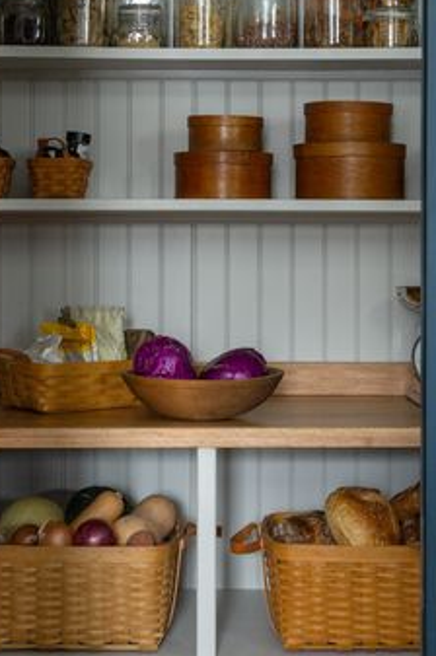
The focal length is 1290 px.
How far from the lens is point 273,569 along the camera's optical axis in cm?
266

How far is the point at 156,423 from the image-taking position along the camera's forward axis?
2689 mm

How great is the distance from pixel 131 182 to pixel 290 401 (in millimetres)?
670

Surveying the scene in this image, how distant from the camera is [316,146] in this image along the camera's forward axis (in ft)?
9.48

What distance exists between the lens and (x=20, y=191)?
10.5 feet

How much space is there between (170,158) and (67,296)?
42 centimetres

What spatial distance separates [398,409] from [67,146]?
98 cm

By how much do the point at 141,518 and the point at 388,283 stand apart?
875 mm

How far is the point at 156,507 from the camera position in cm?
287

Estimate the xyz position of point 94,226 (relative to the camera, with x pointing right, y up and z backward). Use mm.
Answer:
(-304, 250, -3173)

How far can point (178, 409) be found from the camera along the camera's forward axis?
2.70 meters

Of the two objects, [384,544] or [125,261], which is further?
[125,261]

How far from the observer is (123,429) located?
8.59ft

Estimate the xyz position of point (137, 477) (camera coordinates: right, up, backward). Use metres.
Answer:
(-0.20, -0.37, -3.18)

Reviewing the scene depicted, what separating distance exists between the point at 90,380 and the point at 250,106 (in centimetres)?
80

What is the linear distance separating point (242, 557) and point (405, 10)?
1.36 m

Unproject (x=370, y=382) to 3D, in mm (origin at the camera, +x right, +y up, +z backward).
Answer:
(374, -133, -3148)

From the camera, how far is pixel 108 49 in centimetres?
284

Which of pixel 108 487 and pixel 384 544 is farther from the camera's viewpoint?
pixel 108 487

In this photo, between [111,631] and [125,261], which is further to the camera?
[125,261]

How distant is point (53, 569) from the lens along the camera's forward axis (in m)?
2.63
